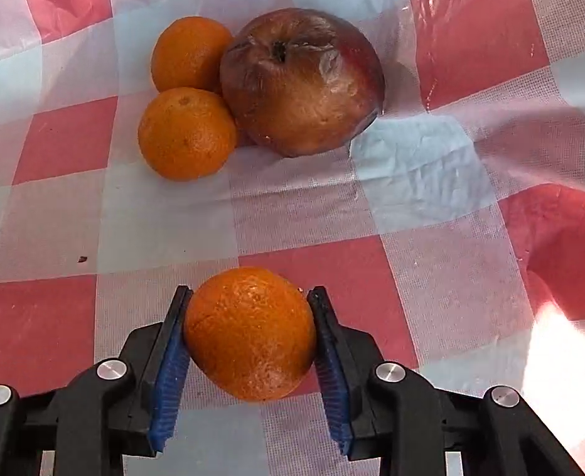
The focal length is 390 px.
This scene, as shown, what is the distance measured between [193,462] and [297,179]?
11.9 cm

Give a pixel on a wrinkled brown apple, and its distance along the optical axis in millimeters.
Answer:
[302, 80], 128 millimeters

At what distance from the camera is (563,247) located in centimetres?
12.3

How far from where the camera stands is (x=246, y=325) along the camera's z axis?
93mm

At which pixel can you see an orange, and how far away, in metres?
(252, 333), 0.092 metres

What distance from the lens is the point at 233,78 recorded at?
14.0 centimetres

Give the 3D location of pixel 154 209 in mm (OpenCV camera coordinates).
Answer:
(-58, -12, 156)

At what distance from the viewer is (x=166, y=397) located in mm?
76

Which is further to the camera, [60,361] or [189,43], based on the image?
[189,43]

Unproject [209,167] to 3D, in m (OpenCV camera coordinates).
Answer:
(-0.033, -0.028, 0.149)

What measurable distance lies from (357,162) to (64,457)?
0.157 metres

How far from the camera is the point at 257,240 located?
15.1 centimetres

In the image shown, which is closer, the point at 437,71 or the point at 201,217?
the point at 437,71

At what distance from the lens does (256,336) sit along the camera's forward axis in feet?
0.303

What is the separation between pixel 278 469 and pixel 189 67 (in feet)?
0.541

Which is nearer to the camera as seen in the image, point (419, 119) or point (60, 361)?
point (60, 361)

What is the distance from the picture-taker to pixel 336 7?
0.532 feet

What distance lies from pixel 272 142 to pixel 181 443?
0.114 metres

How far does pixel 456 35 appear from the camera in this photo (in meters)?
0.122
